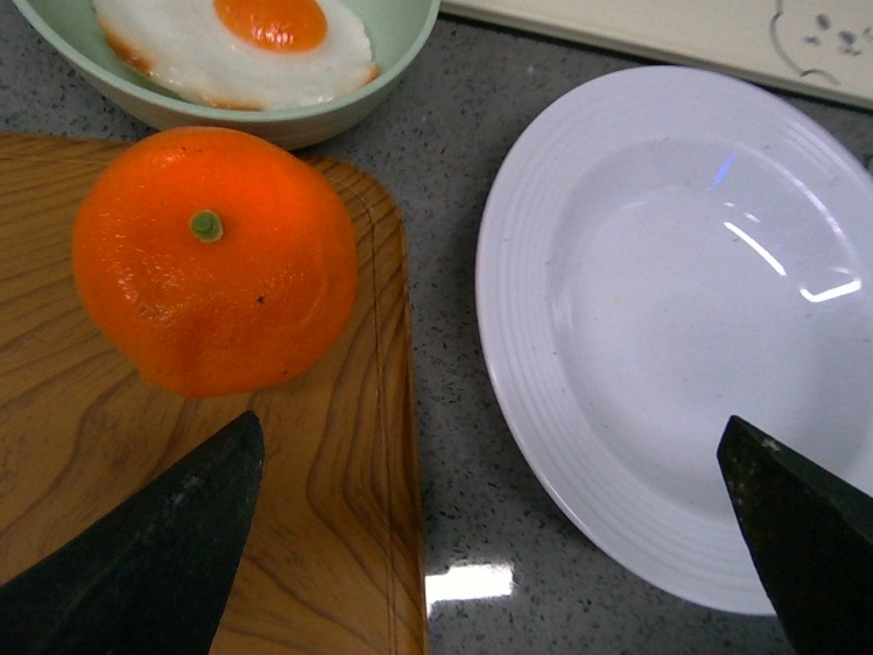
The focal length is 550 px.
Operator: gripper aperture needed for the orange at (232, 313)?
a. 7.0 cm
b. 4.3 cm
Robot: a
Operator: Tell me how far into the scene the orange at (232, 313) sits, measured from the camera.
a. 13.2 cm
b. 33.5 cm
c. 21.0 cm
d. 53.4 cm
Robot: a
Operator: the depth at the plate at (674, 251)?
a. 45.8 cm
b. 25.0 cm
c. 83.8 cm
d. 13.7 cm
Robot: b
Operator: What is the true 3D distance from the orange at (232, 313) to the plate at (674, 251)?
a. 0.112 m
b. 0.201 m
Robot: b
